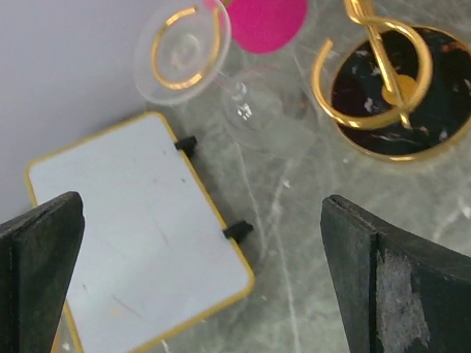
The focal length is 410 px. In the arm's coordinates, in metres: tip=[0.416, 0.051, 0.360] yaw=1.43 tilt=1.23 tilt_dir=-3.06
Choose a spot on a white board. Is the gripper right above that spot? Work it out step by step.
White board: pixel (158, 267)
Going straight down, the gripper lands at: (384, 247)
Error right in the picture ≈ -0.242 m
Error up in the picture ≈ -0.021 m
Picture right, in the arm's axes = (cos(yaw), sin(yaw)) = (cos(1.43), sin(1.43)) = (0.140, 0.990)
Picture up, in the arm's axes = (-sin(yaw), cos(yaw)) = (-0.990, 0.140)
Move = error right · picture right + error up · picture up = -0.242 · (0.140, 0.990) + (-0.021) · (-0.990, 0.140) = (-0.013, -0.243) m
Target = tip + move = (0.416, 0.051) + (-0.013, -0.243) = (0.403, -0.192) m
Distance to move = √((-0.013)² + (-0.243)²) = 0.243 m
Lined up (within 0.02 m)? 0.243 ≥ 0.02, so no
